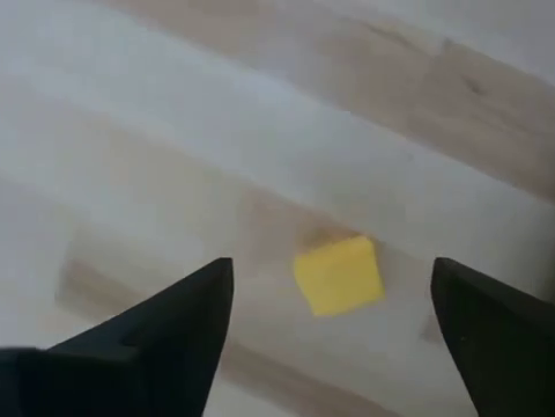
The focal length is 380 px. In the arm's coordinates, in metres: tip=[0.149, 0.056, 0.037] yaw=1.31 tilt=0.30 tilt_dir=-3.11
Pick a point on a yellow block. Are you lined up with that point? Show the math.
Yellow block: pixel (337, 276)
Going straight down, the gripper lands at: (334, 248)
Gap right in the image ~ 0.002 m
Gap up in the image ~ -0.012 m
Image right, in the arm's axes = (cos(yaw), sin(yaw)) = (cos(1.31), sin(1.31)) = (0.258, 0.966)
Image up, in the arm's axes = (-sin(yaw), cos(yaw)) = (-0.966, 0.258)
Move = gap right * image right + gap up * image up = 0.002 * (0.258, 0.966) + (-0.012) * (-0.966, 0.258) = (0.012, -0.001) m
Target = tip + move = (0.149, 0.056) + (0.012, -0.001) = (0.161, 0.055) m
Distance to move = sqrt(0.012**2 + (-0.001)**2) = 0.012 m
Lined up (within 0.02 m)? 0.012 < 0.02, so yes
